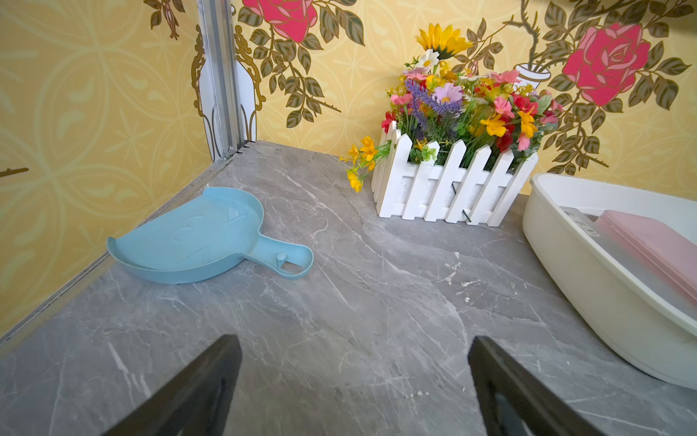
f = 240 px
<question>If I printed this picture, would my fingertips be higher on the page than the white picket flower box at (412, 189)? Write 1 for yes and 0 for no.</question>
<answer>0</answer>
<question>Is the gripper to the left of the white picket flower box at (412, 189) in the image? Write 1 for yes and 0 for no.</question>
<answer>1</answer>
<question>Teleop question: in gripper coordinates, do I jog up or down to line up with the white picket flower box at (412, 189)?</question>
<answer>down</answer>
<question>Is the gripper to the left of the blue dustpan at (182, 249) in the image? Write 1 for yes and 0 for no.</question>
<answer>0</answer>
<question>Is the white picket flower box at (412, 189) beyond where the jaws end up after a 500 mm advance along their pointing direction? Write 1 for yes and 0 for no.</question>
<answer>0</answer>
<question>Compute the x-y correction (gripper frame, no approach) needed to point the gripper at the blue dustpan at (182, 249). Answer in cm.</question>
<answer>left 18.0, down 6.4</answer>
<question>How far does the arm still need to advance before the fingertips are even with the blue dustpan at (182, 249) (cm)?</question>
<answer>15.4</answer>
